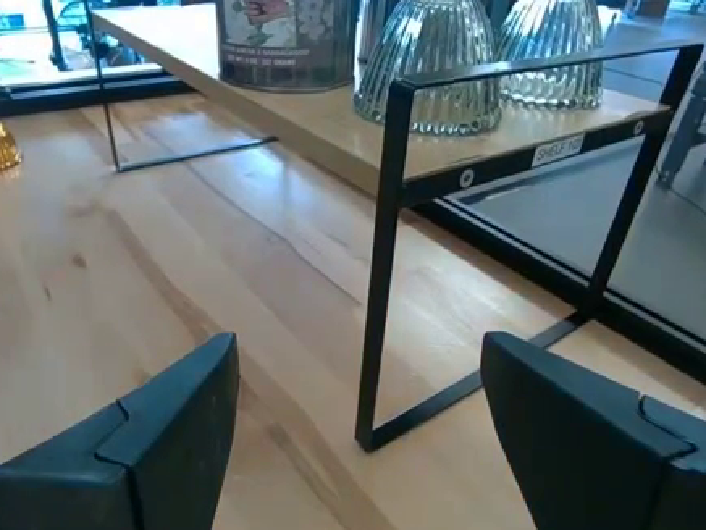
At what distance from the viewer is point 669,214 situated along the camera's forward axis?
7.946 ft

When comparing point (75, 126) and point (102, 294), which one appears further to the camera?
point (75, 126)

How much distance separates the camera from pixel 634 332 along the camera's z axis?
35.8 centimetres

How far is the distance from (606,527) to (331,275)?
327 mm

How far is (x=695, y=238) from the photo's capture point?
224.4cm

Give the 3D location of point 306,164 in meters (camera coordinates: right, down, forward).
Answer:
(-0.051, -0.107, 0.560)

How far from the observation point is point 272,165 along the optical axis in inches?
21.82

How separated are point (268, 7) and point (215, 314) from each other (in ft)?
0.623

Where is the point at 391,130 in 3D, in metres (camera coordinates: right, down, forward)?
(0.012, -0.044, 0.173)

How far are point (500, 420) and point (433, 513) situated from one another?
16.3 cm

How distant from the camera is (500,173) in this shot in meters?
0.215

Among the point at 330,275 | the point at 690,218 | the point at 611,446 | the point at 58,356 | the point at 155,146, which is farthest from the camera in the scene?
the point at 690,218

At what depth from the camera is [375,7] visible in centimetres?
27.2

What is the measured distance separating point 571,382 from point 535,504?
0.023 m

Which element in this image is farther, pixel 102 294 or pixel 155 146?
pixel 155 146

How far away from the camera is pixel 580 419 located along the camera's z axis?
0.075 metres

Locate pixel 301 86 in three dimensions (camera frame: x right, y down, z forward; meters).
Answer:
(-0.026, -0.089, 0.263)

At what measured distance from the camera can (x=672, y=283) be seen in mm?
1948

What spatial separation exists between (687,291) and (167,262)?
2.005 m

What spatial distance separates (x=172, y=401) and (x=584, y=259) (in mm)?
411

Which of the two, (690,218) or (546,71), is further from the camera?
(690,218)

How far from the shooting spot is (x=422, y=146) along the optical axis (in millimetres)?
208

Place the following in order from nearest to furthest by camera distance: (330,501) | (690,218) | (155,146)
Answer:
(330,501) → (155,146) → (690,218)
